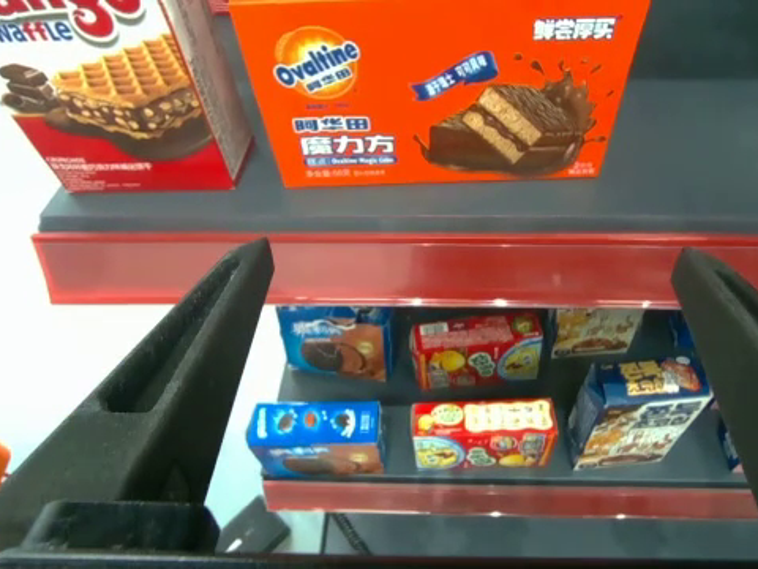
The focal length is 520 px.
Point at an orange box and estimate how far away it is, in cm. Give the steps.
Pixel: (450, 89)
Opposite edges: (256, 94), (621, 94)
Apparent size = 621 - 256 = 365 px
True size: about 16.8 cm
Depth = focal length * true size / apparent size = 520 * 16.8 / 365 = 23.9 cm
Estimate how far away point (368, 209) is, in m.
0.27
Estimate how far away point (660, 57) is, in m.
0.34
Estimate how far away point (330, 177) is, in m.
0.27
